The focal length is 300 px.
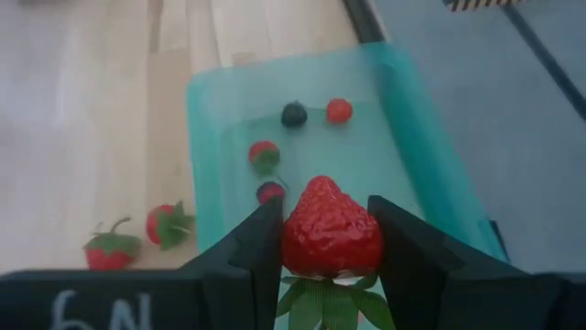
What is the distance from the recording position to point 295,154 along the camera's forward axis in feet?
0.932

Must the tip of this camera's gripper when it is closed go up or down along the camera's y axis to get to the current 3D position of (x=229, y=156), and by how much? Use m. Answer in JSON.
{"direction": "up", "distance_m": 0.026}

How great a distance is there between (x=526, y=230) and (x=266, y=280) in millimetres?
1264

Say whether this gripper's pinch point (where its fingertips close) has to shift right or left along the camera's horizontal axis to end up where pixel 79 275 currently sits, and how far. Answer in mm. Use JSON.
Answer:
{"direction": "left", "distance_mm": 35}

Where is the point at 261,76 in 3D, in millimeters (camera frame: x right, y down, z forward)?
(-28, -78, 264)

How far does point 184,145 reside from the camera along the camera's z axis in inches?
11.49

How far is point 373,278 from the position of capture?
0.091 meters

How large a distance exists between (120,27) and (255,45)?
17.1 centimetres

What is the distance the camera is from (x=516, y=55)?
4.489 feet

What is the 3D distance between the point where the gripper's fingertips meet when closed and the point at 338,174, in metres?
0.169

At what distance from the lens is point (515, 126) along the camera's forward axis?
121.0 cm

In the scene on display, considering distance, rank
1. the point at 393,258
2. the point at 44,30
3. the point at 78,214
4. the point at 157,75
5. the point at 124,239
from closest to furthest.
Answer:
the point at 393,258 → the point at 124,239 → the point at 78,214 → the point at 157,75 → the point at 44,30

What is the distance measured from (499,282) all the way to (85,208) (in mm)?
312

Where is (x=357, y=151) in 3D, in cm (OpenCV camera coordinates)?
(6.1, -1.2, 28.3)

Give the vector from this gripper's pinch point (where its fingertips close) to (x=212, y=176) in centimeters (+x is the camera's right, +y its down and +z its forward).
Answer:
(-7.4, -0.9, 12.6)

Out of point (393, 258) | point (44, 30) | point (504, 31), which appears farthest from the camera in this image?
point (504, 31)

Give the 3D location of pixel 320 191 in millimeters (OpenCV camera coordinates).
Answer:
(9, 8, 95)

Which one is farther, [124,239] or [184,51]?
[184,51]

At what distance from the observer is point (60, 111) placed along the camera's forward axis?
12.16 inches

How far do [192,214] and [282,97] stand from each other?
0.468 ft

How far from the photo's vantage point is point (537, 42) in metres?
1.398

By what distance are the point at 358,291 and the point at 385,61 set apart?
222mm

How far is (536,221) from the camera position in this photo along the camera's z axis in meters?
1.035

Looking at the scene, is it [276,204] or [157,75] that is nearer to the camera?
[276,204]

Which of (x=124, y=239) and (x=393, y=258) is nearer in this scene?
(x=393, y=258)

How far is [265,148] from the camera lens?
0.882 ft

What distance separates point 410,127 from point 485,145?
1.129 m
